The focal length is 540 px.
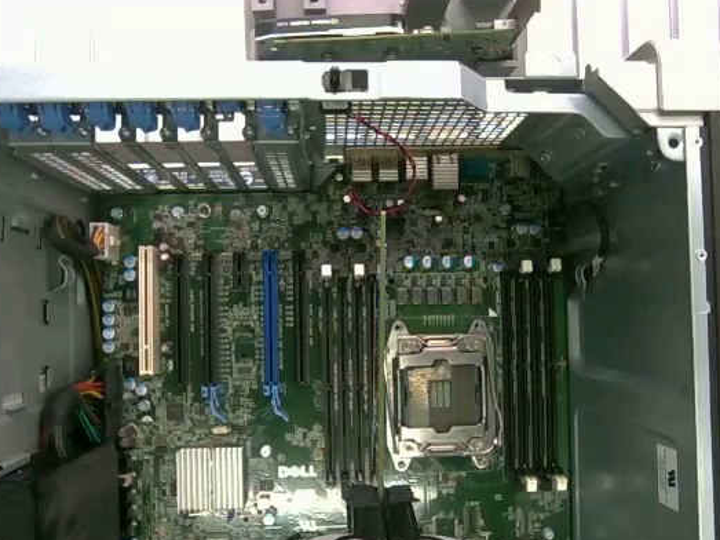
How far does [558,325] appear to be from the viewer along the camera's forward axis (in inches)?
15.00

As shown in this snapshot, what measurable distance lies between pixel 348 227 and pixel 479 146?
0.102 m

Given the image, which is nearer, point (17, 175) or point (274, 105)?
point (274, 105)

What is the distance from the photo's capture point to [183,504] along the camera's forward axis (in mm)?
350

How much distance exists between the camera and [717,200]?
0.785 feet

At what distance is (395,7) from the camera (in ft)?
1.340

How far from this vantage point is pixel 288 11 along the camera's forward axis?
0.400 meters

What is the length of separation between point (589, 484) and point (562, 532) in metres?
0.048

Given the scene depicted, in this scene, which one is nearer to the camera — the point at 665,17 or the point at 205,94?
the point at 205,94

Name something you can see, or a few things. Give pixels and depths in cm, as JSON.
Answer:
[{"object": "motherboard", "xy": [293, 475], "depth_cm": 36.3}]

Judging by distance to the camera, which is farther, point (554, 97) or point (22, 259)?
point (22, 259)

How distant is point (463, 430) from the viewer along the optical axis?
368mm

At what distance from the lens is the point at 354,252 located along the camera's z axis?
1.241 feet

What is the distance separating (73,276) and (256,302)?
11.5 centimetres

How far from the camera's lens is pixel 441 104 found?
271 millimetres

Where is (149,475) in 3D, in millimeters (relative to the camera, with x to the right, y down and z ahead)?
(-143, 140, 358)

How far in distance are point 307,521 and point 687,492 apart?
0.231 meters

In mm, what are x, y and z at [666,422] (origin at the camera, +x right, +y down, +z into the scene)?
(154, 76, 267)
